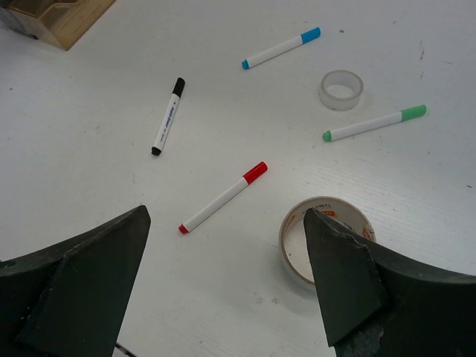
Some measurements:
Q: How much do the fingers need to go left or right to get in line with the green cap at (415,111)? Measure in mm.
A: Approximately 214 mm right.
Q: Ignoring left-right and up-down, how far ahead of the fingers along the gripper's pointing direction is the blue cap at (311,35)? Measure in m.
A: Roughly 0.346 m.
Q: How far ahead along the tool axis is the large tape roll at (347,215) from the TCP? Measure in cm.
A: Roughly 7.6 cm.
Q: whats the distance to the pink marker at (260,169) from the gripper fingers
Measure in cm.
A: About 19.6 cm.
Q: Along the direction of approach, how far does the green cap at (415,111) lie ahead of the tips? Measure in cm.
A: Estimated 20.0 cm.
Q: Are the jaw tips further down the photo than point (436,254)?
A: No.
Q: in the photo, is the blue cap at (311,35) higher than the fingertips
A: Yes.
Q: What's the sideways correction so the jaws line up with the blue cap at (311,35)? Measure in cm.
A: Around 10.9 cm right.
